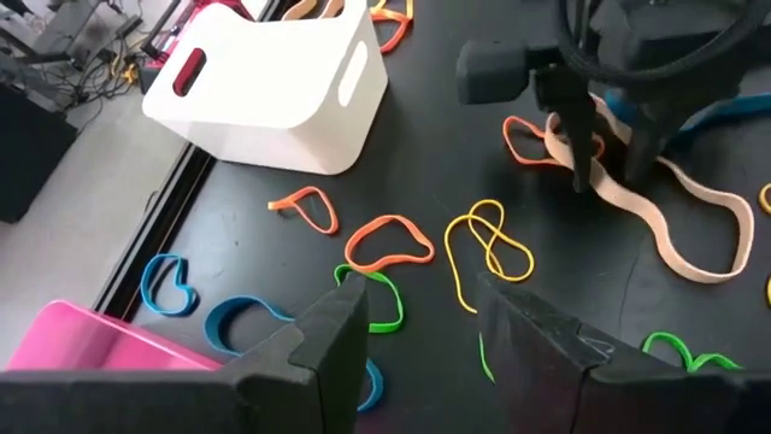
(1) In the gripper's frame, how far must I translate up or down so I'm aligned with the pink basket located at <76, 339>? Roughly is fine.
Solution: The gripper's vertical error to the pink basket located at <76, 339>, expressed in its own frame, is 143 millimeters down.
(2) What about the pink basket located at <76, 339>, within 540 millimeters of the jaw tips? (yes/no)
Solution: Yes
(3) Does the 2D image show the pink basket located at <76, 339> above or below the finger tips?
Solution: The pink basket located at <76, 339> appears below the finger tips in the 2D image.
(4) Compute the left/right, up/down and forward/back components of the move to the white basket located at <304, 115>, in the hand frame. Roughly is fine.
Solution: Estimate: 71 millimeters left, 31 millimeters up and 187 millimeters forward.
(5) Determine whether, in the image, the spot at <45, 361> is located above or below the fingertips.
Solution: In the image, the spot at <45, 361> is below the fingertips.
